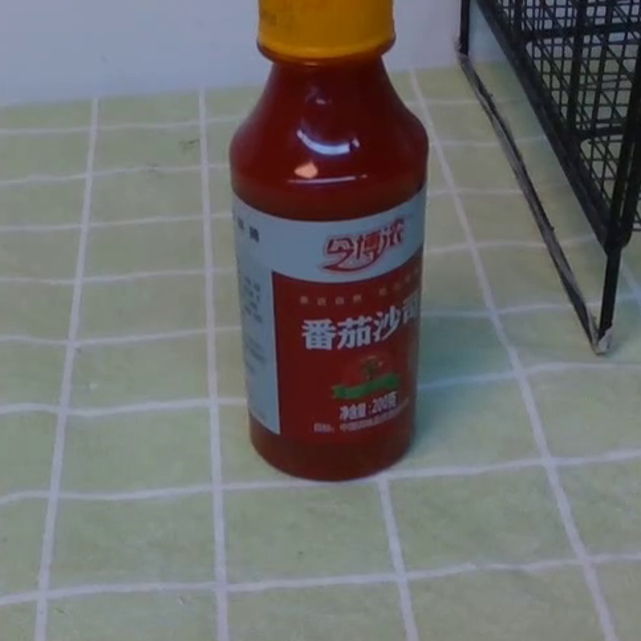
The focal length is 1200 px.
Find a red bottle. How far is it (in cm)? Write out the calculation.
Pixel: (329, 143)
Edge pixels: (235, 234), (424, 234)
Size in pixels = 424 - 235 = 189 px
True size ≈ 4.9 cm
Distance = focal length · true size / size in pixels = 1200 · 4.9 / 189 = 31.1 cm
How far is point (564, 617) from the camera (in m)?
0.307
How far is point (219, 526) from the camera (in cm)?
34.0
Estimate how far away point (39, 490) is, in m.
0.356
